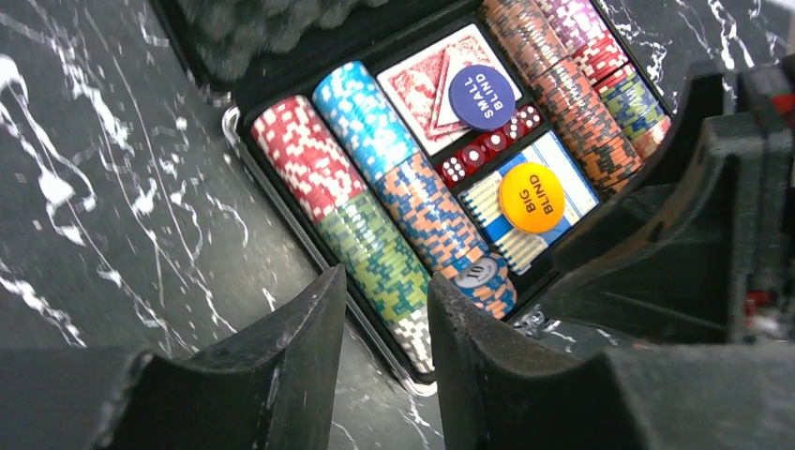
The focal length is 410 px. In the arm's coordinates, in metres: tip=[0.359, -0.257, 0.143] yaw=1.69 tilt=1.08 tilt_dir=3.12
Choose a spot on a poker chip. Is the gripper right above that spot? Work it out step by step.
Poker chip: pixel (349, 98)
Where the gripper would land: (337, 289)
Error right in the picture ≈ -0.003 m
Error up in the picture ≈ 0.110 m
Picture right, in the arm's axes = (cos(yaw), sin(yaw)) = (cos(1.69), sin(1.69)) = (-0.119, 0.993)
Picture up, in the arm's axes = (-sin(yaw), cos(yaw)) = (-0.993, -0.119)
Move = error right * picture right + error up * picture up = -0.003 * (-0.119, 0.993) + 0.110 * (-0.993, -0.119) = (-0.109, -0.016) m
New position = tip + move = (0.359, -0.257) + (-0.109, -0.016) = (0.250, -0.273) m
Distance to move = sqrt((-0.109)^2 + (-0.016)^2) = 0.110 m
Lined up (within 0.02 m)? 0.110 >= 0.02, so no
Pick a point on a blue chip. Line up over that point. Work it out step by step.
Blue chip: pixel (481, 91)
Where the gripper would land: (337, 289)
Error right in the picture ≈ 0.088 m
Error up in the picture ≈ 0.132 m
Picture right, in the arm's axes = (cos(yaw), sin(yaw)) = (cos(1.69), sin(1.69)) = (-0.119, 0.993)
Picture up, in the arm's axes = (-sin(yaw), cos(yaw)) = (-0.993, -0.119)
Move = error right * picture right + error up * picture up = 0.088 * (-0.119, 0.993) + 0.132 * (-0.993, -0.119) = (-0.142, 0.072) m
New position = tip + move = (0.359, -0.257) + (-0.142, 0.072) = (0.217, -0.185) m
Distance to move = sqrt((-0.142)^2 + 0.072^2) = 0.159 m
Lined up already (within 0.02 m)? 0.159 >= 0.02, so no
